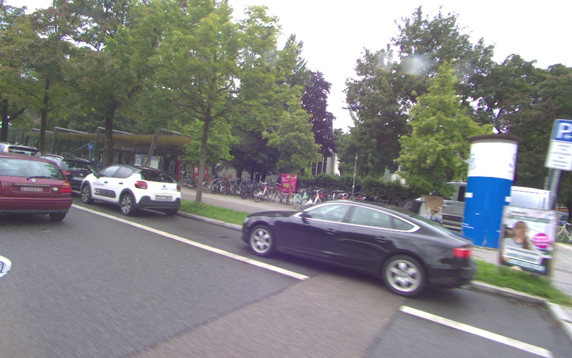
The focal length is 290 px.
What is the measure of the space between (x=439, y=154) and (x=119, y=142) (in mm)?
30565

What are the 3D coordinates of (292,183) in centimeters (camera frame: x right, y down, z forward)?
(30, -18, 1701)

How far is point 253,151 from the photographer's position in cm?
2808

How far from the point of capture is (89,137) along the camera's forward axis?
33.5m

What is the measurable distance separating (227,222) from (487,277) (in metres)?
7.00

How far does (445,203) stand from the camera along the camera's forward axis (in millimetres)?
14420

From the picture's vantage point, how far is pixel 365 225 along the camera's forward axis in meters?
6.04

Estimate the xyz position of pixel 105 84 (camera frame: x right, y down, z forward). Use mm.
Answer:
(-7792, -4214, 12559)

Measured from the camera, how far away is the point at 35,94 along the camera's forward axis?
1900 cm

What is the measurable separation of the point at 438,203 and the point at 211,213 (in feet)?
31.7

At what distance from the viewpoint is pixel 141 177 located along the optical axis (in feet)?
29.1

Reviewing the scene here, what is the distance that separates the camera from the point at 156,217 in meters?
9.41

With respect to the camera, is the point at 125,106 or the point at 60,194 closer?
the point at 60,194

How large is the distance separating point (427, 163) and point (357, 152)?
11072 millimetres

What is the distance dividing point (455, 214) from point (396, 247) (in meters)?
11.2

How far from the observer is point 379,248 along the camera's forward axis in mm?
4921

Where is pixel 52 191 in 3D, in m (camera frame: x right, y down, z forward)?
(-4.67, 0.08, 5.85)

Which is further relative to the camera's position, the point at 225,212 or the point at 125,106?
the point at 125,106

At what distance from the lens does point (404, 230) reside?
15.9ft

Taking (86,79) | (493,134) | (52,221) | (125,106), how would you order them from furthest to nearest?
(125,106)
(86,79)
(493,134)
(52,221)

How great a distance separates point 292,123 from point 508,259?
1239cm

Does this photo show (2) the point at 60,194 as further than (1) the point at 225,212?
No

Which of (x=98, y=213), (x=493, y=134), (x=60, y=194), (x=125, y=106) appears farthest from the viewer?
(x=125, y=106)
